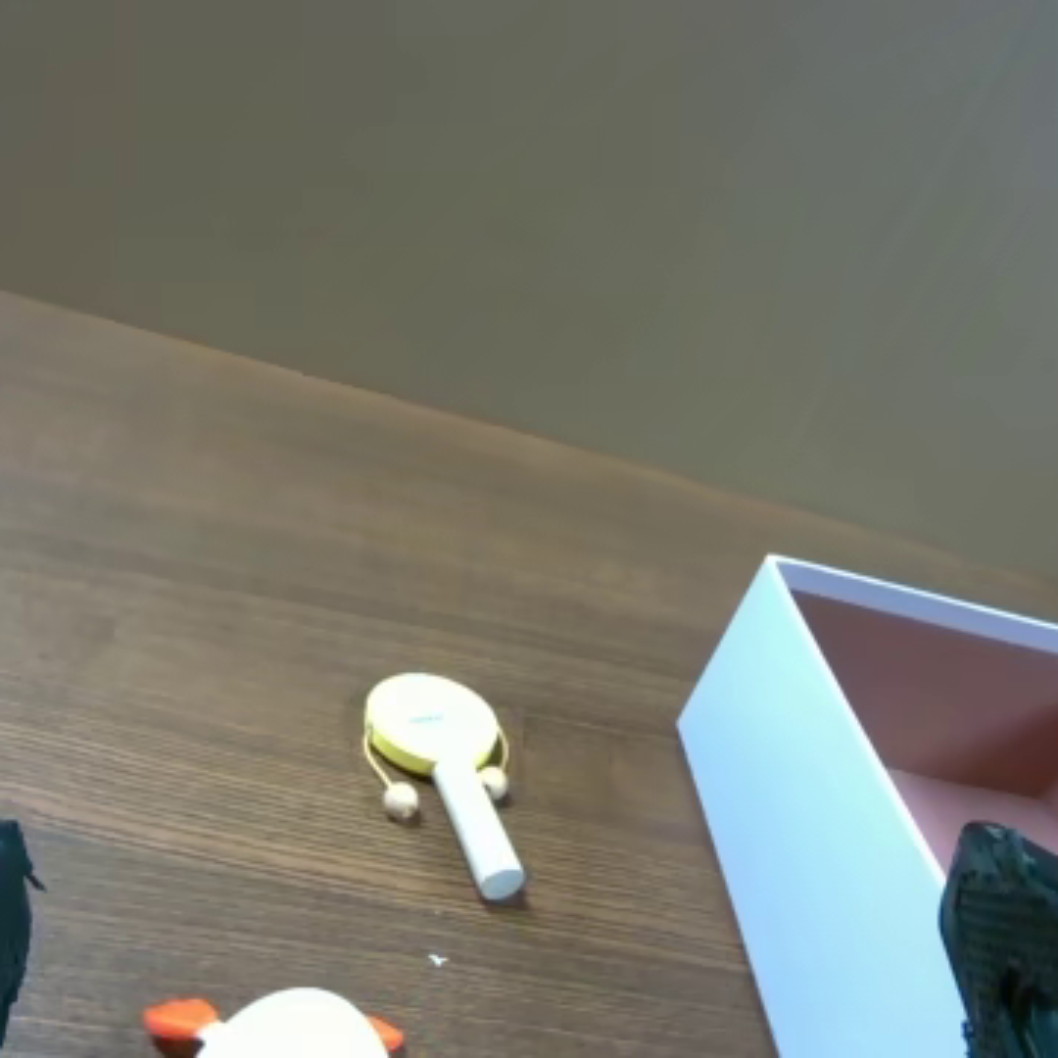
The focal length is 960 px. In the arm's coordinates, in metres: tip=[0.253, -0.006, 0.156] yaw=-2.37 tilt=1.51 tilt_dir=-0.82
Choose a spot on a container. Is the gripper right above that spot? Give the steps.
Container: at (815, 794)
Spot straight below the gripper: below the image
Offset right in the image ≈ 0.141 m
Offset up in the image ≈ 0.157 m
Image right, in the arm's axes = (cos(yaw), sin(yaw)) = (cos(-2.37), sin(-2.37)) = (-0.717, -0.697)
Image up, in the arm's axes = (-sin(yaw), cos(yaw)) = (0.697, -0.717)
Move = offset right × image right + offset up × image up = 0.141 × (-0.717, -0.697) + 0.157 × (0.697, -0.717) = (0.008, -0.211) m
Goal = tip + move = (0.253, -0.006) + (0.008, -0.211) = (0.261, -0.217) m
Length of the move = √(0.008² + (-0.211)²) = 0.211 m
Lined up (within 0.02 m)? 0.211 ≥ 0.02, so no
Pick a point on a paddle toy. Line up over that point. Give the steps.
Paddle toy: at (442, 747)
Spot straight below the gripper: below the image
Offset right in the image ≈ 0.029 m
Offset up in the image ≈ 0.191 m
Image right, in the arm's axes = (cos(yaw), sin(yaw)) = (cos(-2.37), sin(-2.37)) = (-0.717, -0.697)
Image up, in the arm's axes = (-sin(yaw), cos(yaw)) = (0.697, -0.717)
Move = offset right × image right + offset up × image up = 0.029 × (-0.717, -0.697) + 0.191 × (0.697, -0.717) = (0.112, -0.157) m
Goal = tip + move = (0.253, -0.006) + (0.112, -0.157) = (0.365, -0.163) m
Length of the move = √(0.112² + (-0.157)²) = 0.193 m
Lined up before the move (within 0.02 m)? 0.193 ≥ 0.02, so no
